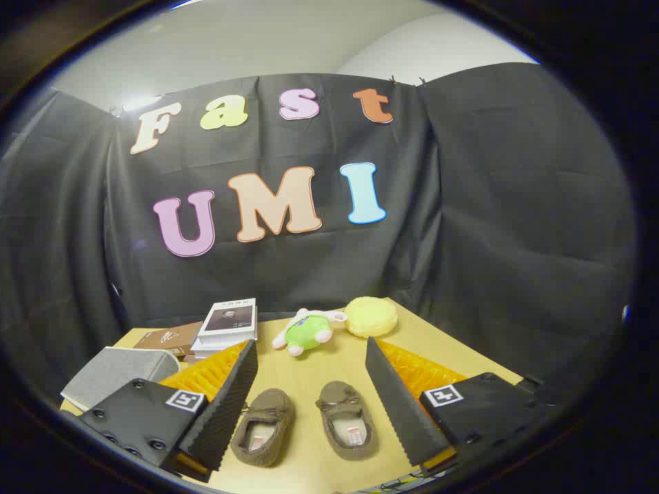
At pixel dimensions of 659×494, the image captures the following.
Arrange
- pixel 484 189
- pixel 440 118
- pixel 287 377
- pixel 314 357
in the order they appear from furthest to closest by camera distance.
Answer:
pixel 440 118, pixel 484 189, pixel 314 357, pixel 287 377

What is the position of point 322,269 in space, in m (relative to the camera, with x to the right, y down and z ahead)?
(-0.028, 0.115, 0.980)

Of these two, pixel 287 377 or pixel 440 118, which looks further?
pixel 440 118

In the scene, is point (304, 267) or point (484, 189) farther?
point (304, 267)

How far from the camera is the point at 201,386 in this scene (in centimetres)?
7.5

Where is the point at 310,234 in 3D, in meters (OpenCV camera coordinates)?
(-0.080, -0.059, 0.958)

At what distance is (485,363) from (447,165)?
901 millimetres

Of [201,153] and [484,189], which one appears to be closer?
[484,189]

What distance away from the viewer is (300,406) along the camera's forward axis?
369 mm

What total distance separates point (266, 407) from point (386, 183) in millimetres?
1007

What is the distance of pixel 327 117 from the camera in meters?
0.899

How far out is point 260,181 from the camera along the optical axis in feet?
2.942

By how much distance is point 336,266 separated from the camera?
3.215 feet

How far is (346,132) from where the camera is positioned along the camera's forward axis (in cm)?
91.3

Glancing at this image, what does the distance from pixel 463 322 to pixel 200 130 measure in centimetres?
160.9

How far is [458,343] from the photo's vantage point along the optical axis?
1.679 feet

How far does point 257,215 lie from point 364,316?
0.635 metres

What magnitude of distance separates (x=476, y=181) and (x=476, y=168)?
6.3 centimetres

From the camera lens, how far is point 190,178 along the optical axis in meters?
0.833

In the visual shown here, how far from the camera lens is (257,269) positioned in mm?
952

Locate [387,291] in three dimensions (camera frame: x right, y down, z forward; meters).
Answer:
(0.279, 0.240, 1.033)

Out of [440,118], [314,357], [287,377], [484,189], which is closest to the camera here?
[287,377]

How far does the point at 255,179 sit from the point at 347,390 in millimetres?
920
